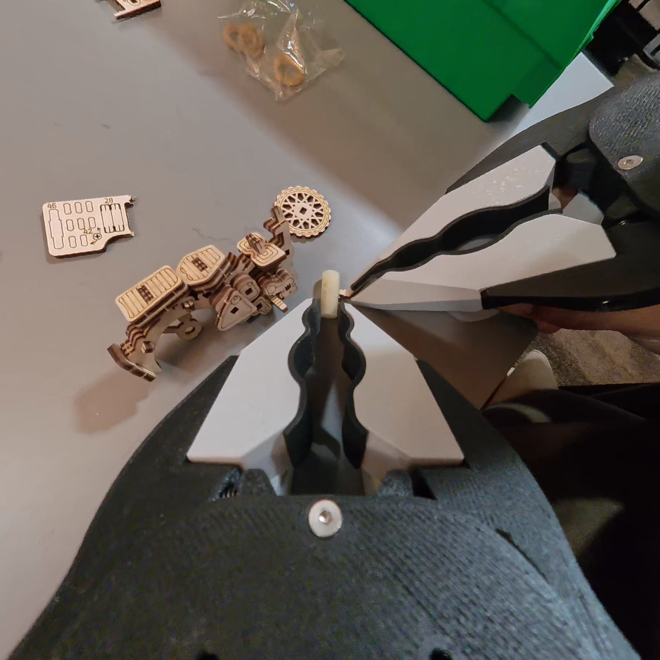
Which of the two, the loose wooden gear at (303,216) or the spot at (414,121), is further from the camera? The spot at (414,121)
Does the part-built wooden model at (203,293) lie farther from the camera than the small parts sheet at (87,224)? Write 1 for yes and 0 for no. 0
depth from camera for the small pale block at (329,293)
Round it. Approximately 15 cm
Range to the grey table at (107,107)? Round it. Approximately 15 cm
